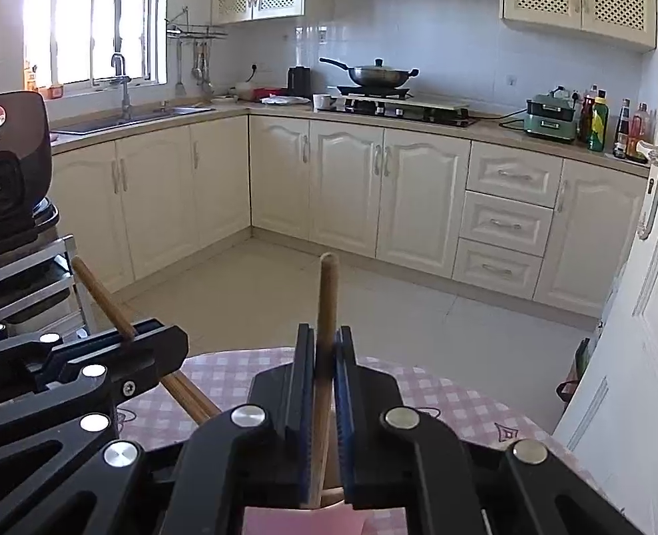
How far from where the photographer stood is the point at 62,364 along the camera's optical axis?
0.367ft

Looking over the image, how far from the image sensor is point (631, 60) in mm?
1415

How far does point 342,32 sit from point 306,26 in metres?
0.272

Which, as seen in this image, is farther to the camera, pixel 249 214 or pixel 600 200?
pixel 249 214

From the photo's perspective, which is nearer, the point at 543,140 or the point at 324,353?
the point at 324,353

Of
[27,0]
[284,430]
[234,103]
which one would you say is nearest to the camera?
[284,430]

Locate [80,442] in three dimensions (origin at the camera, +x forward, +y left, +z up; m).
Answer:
(0.069, 0.051, -0.038)

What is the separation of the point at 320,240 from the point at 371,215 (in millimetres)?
357

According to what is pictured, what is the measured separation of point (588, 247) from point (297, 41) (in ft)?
6.801

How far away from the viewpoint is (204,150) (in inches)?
74.78

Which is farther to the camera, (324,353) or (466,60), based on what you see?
(466,60)

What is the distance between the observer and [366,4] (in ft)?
6.652

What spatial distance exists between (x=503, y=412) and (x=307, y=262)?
183.1 cm

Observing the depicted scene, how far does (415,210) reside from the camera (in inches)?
72.79

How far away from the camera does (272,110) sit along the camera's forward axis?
2.035 meters

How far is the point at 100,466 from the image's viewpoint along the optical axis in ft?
0.201

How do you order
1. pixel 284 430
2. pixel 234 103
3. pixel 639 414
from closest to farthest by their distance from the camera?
1. pixel 284 430
2. pixel 639 414
3. pixel 234 103

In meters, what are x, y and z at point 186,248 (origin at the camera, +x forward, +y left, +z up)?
(1.991, 0.720, 0.091)

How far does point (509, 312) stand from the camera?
68.63 inches

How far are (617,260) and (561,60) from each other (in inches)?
40.49

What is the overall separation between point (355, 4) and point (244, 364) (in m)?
2.323

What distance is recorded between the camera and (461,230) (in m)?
1.770

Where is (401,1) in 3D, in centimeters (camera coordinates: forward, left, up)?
(191.8, -41.4, 146.6)
